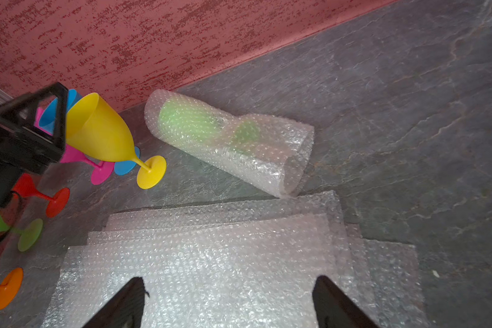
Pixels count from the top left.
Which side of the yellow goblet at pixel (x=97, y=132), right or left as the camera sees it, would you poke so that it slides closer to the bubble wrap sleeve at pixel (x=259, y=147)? left
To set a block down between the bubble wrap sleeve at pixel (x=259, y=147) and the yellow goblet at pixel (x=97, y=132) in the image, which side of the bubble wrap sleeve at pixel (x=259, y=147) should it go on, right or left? left
